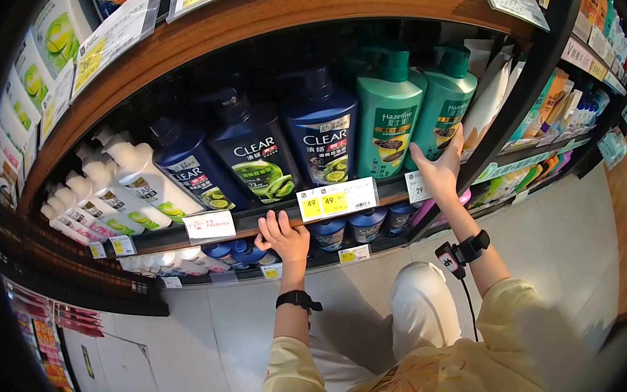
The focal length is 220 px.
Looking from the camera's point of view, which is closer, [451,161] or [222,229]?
[451,161]

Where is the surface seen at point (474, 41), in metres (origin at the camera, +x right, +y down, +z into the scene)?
(0.226, -0.222, 0.199)

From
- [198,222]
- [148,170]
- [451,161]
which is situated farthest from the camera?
[198,222]

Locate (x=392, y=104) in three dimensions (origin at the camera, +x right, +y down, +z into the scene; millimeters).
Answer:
(85, -101, 220)

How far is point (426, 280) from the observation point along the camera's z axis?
0.400 meters

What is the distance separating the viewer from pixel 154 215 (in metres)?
0.357

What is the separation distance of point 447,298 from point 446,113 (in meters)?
0.379

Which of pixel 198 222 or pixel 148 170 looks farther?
pixel 198 222

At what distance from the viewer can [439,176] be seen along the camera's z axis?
30.0cm

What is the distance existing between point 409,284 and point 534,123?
0.470 meters

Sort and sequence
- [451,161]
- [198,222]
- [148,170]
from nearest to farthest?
1. [148,170]
2. [451,161]
3. [198,222]

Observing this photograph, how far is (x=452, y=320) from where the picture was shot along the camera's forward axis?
36.4 centimetres

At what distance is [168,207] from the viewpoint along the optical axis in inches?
12.39

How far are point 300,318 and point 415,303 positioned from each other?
239mm

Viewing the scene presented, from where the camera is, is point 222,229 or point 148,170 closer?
point 148,170

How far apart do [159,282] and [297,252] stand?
68.1 cm

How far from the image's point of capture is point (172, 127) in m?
0.216

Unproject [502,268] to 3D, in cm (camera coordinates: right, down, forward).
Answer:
(28.0, 11.5, 23.4)

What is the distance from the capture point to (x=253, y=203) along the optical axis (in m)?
0.390

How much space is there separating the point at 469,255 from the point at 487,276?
4.8 cm

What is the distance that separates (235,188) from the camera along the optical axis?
33.6cm

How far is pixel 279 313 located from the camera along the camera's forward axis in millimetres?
331

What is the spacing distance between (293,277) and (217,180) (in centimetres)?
21.4
